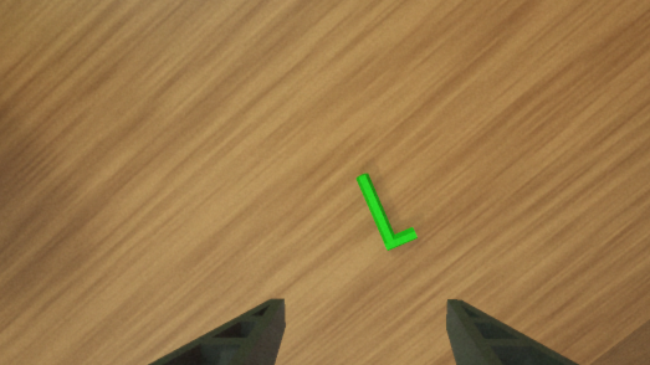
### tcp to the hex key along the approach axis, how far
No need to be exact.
11cm forward.

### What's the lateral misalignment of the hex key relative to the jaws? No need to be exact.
Maybe 1cm right.

